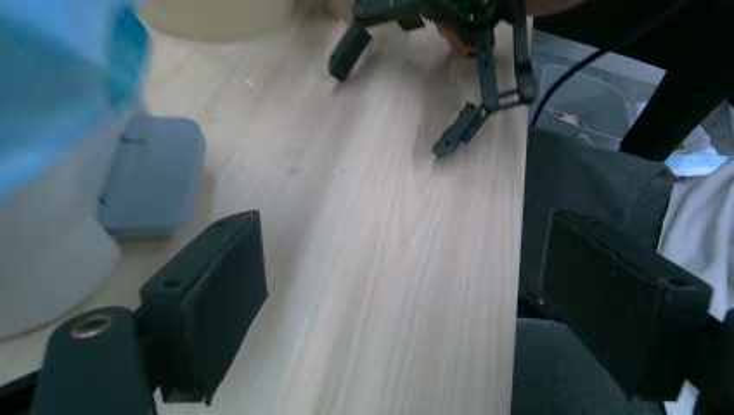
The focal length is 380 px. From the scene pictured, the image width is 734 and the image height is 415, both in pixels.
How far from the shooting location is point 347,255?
21.5 centimetres

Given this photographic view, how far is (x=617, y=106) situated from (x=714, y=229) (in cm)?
74.0

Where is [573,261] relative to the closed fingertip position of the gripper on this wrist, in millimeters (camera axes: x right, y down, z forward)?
(35, 4, -32)

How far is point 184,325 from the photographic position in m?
0.062

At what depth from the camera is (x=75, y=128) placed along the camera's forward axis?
6.8 cm

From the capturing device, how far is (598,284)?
0.246 feet

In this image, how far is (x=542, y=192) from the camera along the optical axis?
357 millimetres

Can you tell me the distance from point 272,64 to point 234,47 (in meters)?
0.034

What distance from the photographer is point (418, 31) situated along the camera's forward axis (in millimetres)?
337

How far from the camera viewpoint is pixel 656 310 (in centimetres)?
6.3

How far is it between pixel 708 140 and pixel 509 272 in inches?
47.68

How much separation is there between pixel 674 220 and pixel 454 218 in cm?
20.0

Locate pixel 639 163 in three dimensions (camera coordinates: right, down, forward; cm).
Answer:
(25.3, -4.1, 34.7)

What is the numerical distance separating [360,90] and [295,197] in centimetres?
10.9

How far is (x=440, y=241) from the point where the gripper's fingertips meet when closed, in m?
0.123

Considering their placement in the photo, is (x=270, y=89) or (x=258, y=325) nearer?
(x=258, y=325)

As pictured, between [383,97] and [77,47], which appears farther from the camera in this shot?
[383,97]

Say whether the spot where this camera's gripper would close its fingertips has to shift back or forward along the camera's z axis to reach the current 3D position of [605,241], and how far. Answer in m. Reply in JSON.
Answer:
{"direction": "back", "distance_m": 0.038}

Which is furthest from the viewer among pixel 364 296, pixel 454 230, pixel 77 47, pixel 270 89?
pixel 270 89

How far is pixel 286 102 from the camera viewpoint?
267 millimetres

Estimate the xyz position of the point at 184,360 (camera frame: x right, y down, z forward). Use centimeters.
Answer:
(-3.1, 2.6, 6.4)

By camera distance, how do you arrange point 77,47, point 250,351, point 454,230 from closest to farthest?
1. point 77,47
2. point 250,351
3. point 454,230

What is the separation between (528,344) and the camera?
29.9 centimetres

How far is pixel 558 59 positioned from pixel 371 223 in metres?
1.676

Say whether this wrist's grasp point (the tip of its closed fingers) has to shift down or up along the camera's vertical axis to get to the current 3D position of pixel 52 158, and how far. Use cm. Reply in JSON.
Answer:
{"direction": "up", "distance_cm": 1.7}

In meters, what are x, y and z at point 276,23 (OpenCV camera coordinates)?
(-0.074, -0.150, 0.304)

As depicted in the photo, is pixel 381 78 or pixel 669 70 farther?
pixel 669 70
